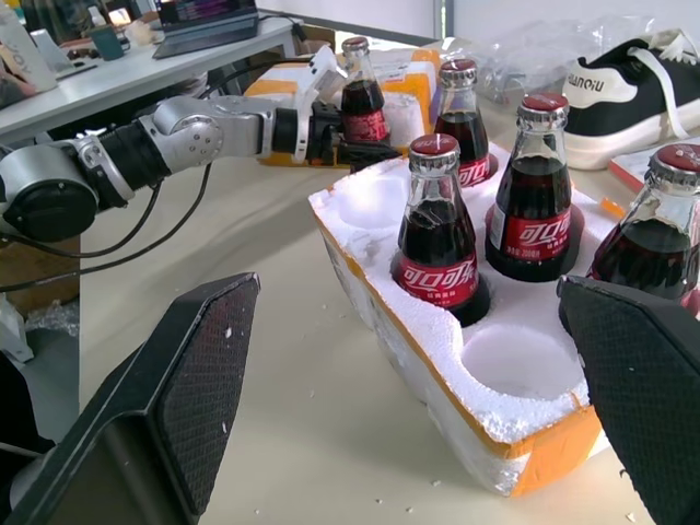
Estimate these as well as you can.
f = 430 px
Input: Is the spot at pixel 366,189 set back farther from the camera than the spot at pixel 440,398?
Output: yep
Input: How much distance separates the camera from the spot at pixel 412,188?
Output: 24.8 centimetres
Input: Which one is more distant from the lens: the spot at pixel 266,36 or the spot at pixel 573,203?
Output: the spot at pixel 266,36
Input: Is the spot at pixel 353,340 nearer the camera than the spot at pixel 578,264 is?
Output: nope
